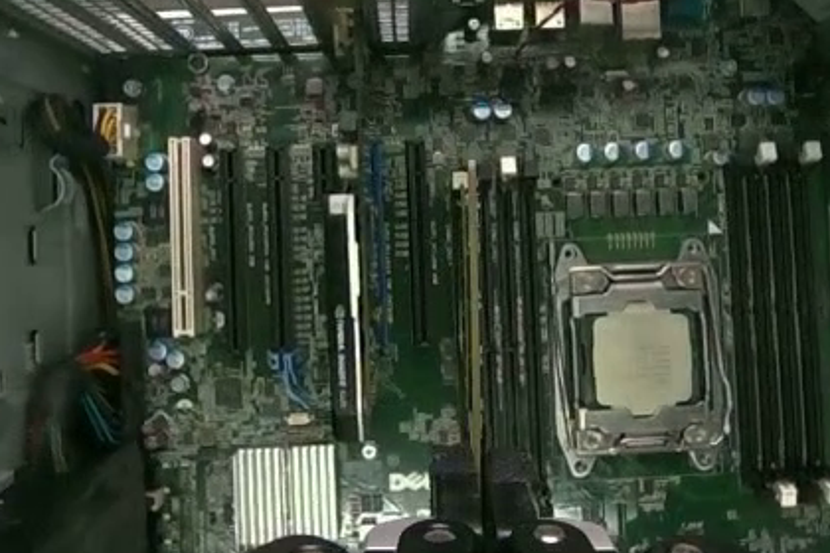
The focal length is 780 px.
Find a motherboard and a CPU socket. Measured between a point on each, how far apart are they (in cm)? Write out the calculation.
Motherboard: pixel (518, 251), depth ≈ 35.0 cm
CPU socket: pixel (637, 344), depth ≈ 34.3 cm
Difference across the image ≈ 6.5 cm
Depth difference = 35.0 - 34.3 = 0.7 cm
Total distance = sqrt(difference across the image^2 + depth difference^2) = sqrt(6.5^2 + 0.7^2) = 6.5 cm
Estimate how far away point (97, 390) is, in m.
0.309
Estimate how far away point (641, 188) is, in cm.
35.1
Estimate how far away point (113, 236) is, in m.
0.344
